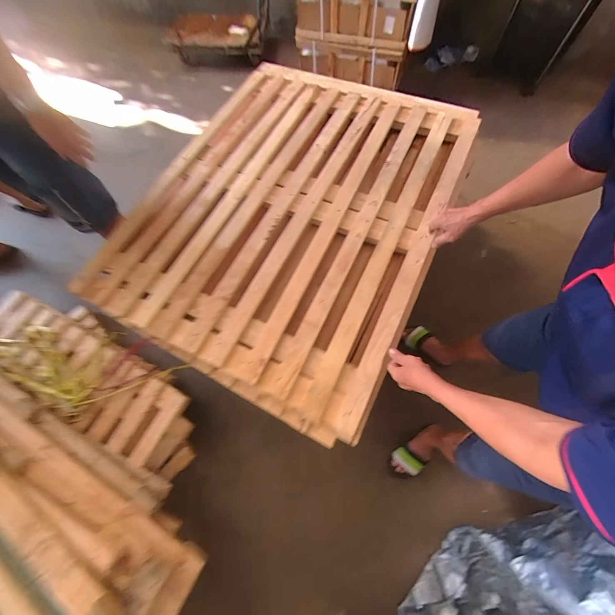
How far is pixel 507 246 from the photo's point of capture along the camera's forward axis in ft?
4.841

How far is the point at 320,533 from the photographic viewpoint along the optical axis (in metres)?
1.128

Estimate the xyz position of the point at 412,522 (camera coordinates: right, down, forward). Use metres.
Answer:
(0.414, 0.849, 1.113)

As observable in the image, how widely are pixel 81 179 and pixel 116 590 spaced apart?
46.98 inches

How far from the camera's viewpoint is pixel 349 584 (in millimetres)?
1031

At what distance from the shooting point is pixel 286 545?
109.7 cm

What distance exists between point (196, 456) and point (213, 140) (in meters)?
1.255

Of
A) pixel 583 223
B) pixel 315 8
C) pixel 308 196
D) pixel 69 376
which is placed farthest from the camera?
pixel 315 8

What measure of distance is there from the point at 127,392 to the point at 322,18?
2536mm

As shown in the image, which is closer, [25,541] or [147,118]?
[25,541]

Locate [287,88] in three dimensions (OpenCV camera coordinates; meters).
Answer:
(-0.086, -0.933, 1.197)

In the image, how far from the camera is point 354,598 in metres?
1.004

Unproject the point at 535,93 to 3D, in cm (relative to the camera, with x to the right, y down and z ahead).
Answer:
(162.2, -151.9, 200.2)

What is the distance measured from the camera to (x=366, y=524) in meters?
1.138

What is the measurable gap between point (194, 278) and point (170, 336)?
186mm

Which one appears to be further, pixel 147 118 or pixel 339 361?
pixel 147 118

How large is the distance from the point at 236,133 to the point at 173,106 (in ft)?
4.342

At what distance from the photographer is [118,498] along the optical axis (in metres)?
0.831

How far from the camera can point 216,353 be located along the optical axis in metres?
0.754

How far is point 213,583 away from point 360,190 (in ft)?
4.818

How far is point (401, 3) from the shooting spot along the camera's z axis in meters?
1.665

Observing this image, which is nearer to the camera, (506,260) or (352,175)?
(352,175)

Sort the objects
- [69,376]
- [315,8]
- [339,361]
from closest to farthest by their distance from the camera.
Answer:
1. [339,361]
2. [69,376]
3. [315,8]
